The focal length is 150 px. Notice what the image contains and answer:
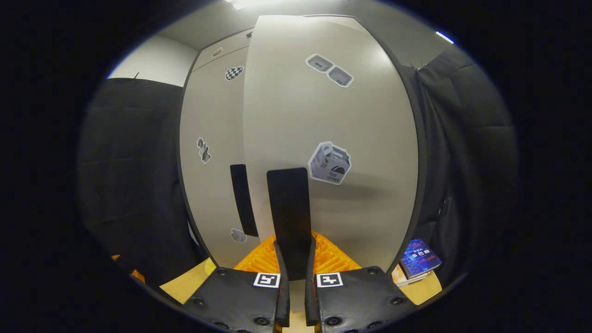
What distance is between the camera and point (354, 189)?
0.15 meters

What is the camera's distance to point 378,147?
142 millimetres

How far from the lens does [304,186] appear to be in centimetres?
12.5

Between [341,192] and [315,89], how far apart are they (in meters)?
0.13

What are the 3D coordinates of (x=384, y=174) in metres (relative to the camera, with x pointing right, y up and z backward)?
(0.097, -0.006, -0.144)

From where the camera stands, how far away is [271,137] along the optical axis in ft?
0.50

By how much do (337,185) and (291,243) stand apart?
8.2cm

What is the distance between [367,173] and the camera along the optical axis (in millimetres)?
146

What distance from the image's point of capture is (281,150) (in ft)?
0.50

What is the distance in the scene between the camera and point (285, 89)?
0.473 feet

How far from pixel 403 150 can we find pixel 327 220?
130 mm

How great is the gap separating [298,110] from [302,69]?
0.216 feet

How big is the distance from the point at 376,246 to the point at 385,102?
210 mm

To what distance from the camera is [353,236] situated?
0.15m

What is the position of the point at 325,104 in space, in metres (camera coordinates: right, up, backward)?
(0.031, 0.078, -0.141)

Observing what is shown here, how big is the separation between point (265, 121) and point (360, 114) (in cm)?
10.4

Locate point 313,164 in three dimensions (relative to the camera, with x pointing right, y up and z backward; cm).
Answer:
(1.7, 0.6, -15.0)

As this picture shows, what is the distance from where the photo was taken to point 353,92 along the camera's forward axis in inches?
5.38
